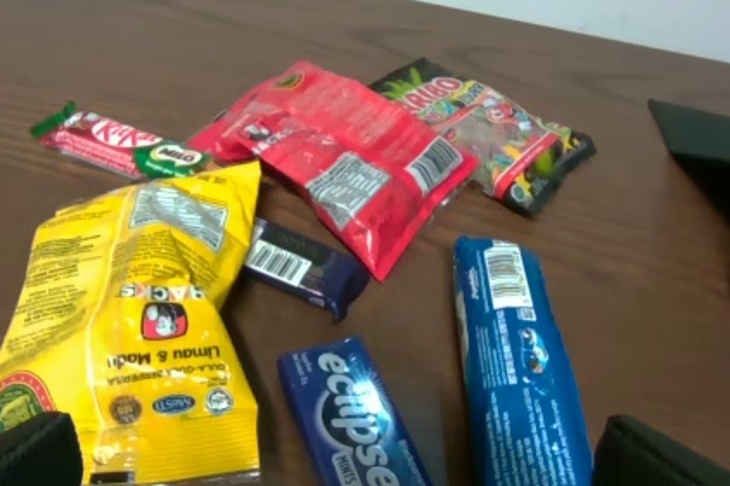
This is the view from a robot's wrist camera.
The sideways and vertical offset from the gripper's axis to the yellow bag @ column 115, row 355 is 7.8 centimetres left and 5.3 centimetres down.
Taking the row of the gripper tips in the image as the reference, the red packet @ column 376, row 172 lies above it.
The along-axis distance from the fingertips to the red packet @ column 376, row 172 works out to 22.6 centimetres.
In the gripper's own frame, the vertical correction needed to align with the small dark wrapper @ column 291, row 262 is 5.9 centimetres down.
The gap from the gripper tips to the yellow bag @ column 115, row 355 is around 13.3 centimetres.
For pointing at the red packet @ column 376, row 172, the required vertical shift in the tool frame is down.
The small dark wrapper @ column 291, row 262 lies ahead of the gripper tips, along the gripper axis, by 17.7 centimetres.
